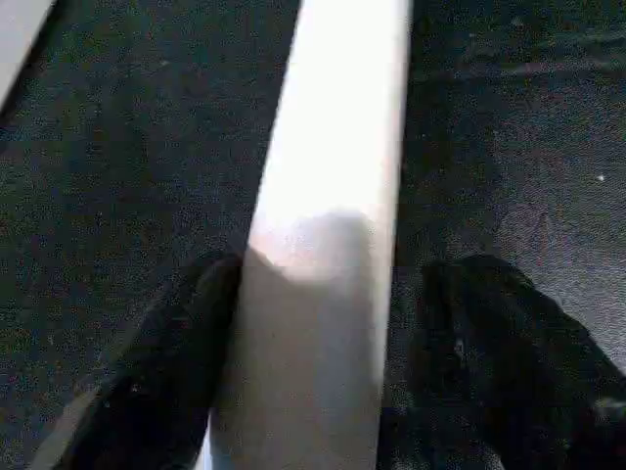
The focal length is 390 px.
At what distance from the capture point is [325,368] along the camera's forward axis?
0.077 metres

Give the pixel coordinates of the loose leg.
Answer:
(332, 195)

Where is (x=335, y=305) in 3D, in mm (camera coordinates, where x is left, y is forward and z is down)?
(-4, 81, 14)

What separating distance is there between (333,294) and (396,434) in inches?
1.98

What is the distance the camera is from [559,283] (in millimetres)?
108

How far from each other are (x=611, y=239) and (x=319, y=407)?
0.309ft

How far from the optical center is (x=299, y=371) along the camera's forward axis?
76 millimetres

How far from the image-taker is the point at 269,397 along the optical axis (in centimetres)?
7.5

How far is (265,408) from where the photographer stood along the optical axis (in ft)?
0.245

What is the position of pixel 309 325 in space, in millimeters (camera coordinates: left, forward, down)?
(1, 79, 18)

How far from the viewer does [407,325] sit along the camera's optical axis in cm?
11.2

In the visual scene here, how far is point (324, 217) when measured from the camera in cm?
8.6

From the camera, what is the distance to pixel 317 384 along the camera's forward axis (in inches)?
2.99
